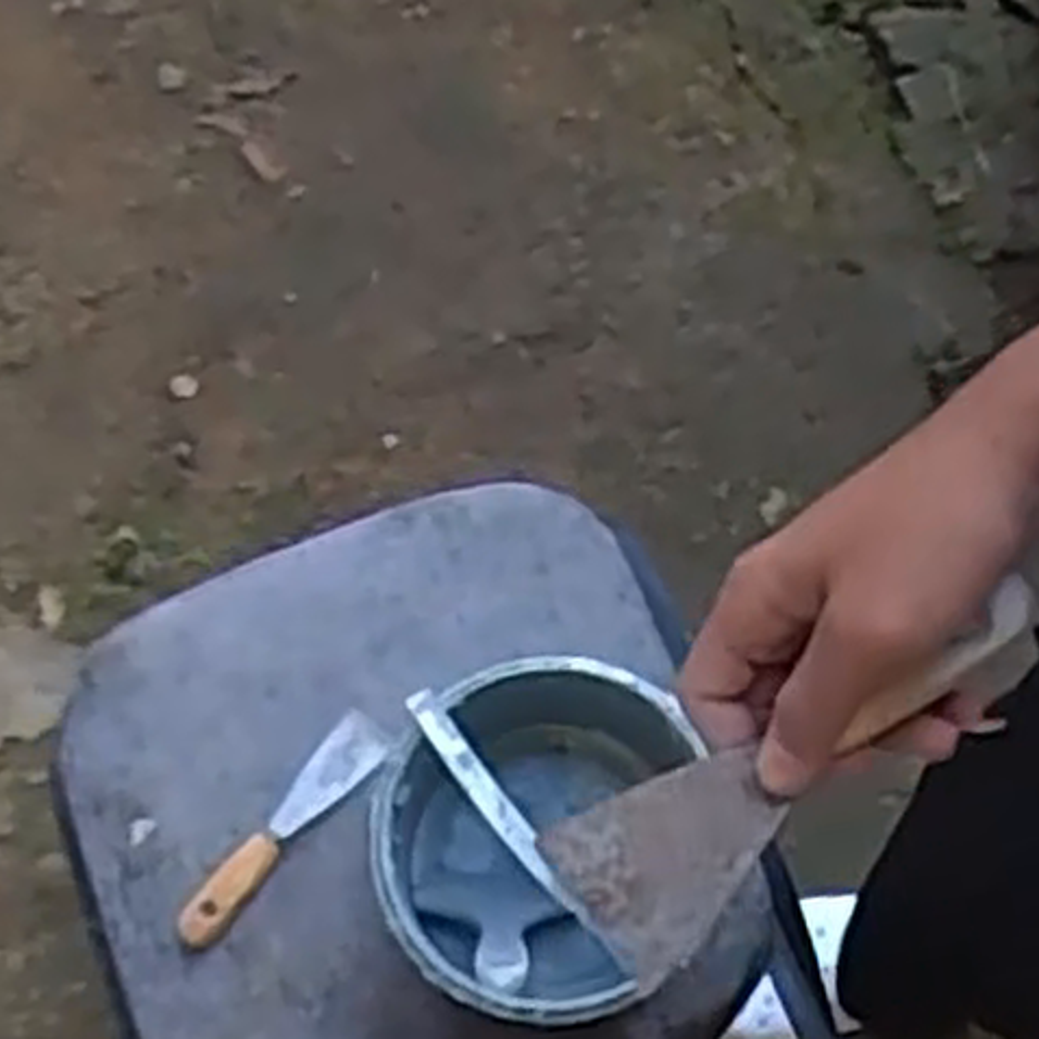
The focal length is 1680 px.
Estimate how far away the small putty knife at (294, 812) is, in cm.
104.2
